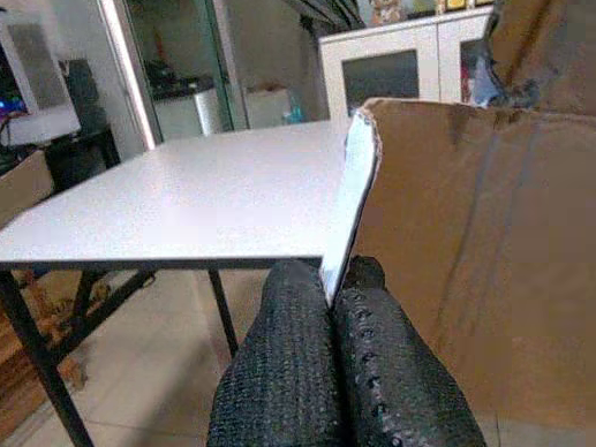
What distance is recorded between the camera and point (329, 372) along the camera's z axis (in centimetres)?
6.3

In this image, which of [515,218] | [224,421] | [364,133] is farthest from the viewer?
[515,218]

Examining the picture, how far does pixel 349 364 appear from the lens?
0.067 meters

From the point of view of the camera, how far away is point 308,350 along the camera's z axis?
2.56 inches

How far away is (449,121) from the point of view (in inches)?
4.51

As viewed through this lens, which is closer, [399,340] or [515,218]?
[399,340]

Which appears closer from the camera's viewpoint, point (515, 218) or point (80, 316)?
point (515, 218)

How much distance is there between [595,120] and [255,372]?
4.69 inches

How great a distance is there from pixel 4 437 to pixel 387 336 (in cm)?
152.8

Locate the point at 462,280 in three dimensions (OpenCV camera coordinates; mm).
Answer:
(50, 17, 141)

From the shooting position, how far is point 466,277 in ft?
0.462

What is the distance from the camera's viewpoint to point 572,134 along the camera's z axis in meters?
0.129

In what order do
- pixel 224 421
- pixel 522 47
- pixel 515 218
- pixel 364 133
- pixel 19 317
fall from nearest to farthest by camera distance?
pixel 224 421
pixel 364 133
pixel 522 47
pixel 515 218
pixel 19 317

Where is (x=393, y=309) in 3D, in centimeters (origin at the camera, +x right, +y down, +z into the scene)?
(1.6, 1.4, 7.6)

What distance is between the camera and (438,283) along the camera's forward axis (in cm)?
13.8

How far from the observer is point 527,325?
153 mm

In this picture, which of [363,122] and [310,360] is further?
[363,122]

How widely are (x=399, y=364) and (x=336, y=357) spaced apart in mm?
12

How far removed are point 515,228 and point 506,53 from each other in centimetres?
5.2

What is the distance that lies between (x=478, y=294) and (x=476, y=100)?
6.0 cm

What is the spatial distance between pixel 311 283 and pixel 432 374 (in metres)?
0.026

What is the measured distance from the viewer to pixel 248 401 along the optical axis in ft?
0.194

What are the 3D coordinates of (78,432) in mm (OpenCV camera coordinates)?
(-412, 394, 852)
